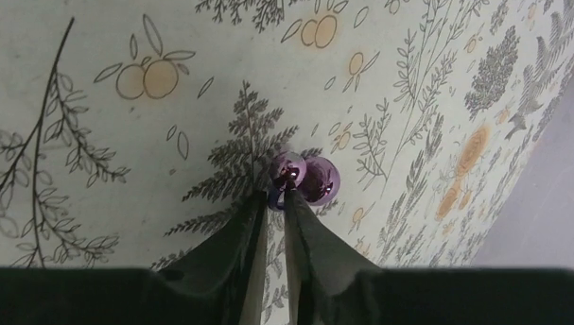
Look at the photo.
1. Estimate the camera's range to the surface at column 270, row 218. Answer in cm. Just the number.
16.2
2. Estimate the camera's range to the surface at column 377, row 262. Answer in cm. Just the number.
26.3
3. Estimate the camera's range to the surface at column 338, row 224. Answer in cm. Just the number.
20.4
